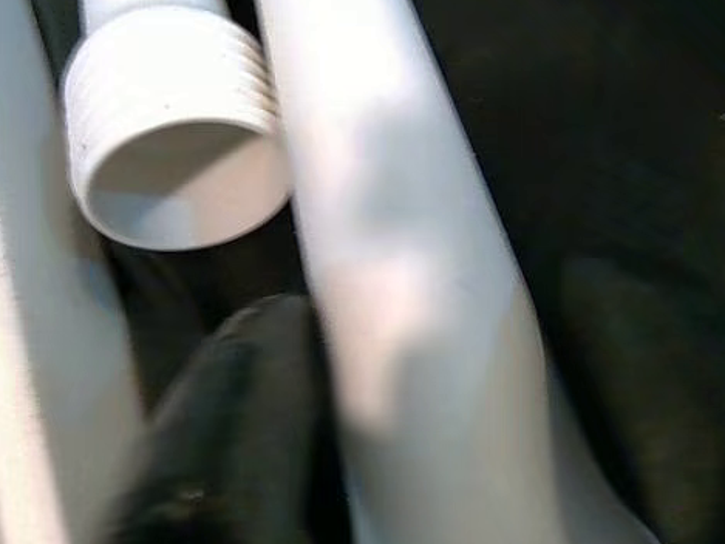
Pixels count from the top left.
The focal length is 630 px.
Question: Is point (308,442) nearer to the camera than point (288,19), or the other way round? Return JSON.
Answer: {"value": "point (308,442)"}

Question: As seen in the photo, which lies farther from the camera: point (701,459) or point (452,107)? Return JSON.
Answer: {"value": "point (452,107)"}

Question: Please tell me the depth of point (704,484) as seen from the camera. (Unit: inches) Return JSON.
Answer: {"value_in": 2.6}

Question: If you stretched a string from point (515,526) straight to point (704,484), how long would it be (inches)? Return JSON.
Answer: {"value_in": 1.0}

